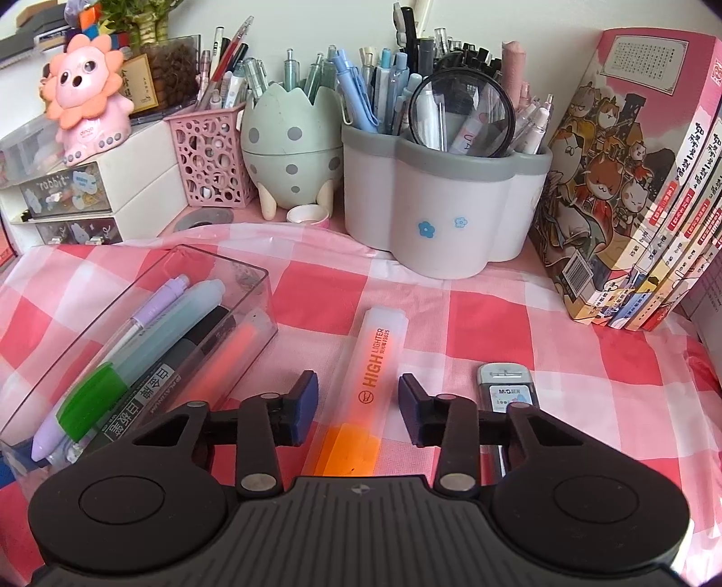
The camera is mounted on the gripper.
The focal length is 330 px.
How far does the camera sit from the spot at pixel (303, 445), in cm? 14.2
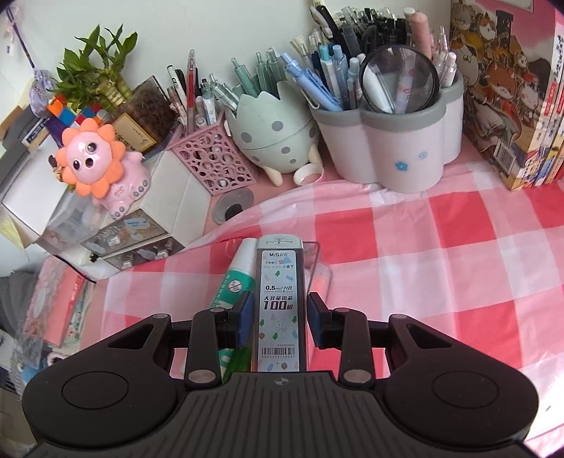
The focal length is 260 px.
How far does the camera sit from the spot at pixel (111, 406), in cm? 3.9
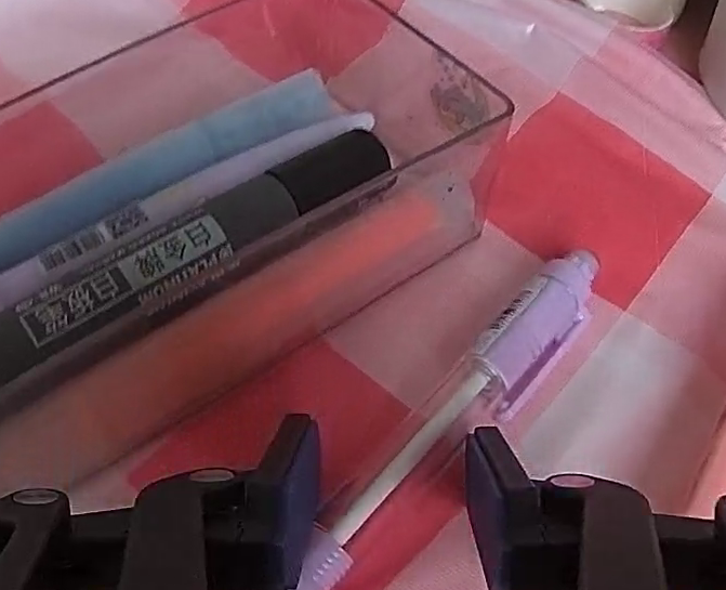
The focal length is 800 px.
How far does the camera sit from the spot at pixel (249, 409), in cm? 17.2
